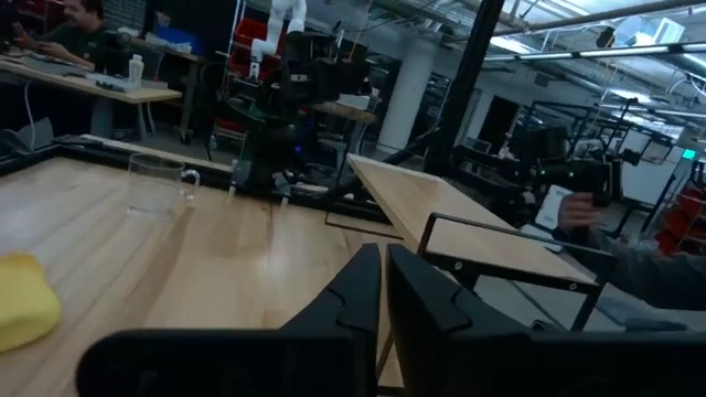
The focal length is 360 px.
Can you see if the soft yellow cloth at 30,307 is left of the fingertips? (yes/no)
yes
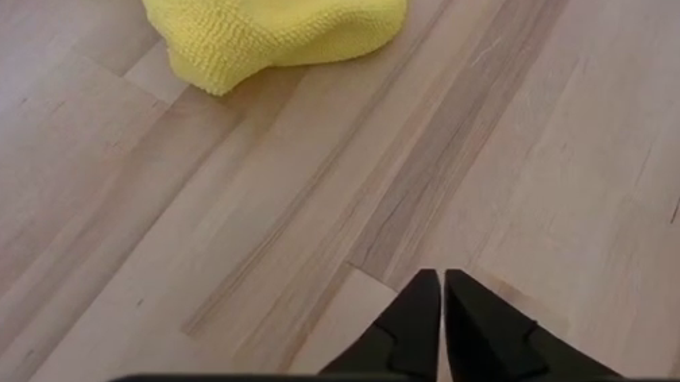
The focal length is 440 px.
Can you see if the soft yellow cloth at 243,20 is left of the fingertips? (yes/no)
yes
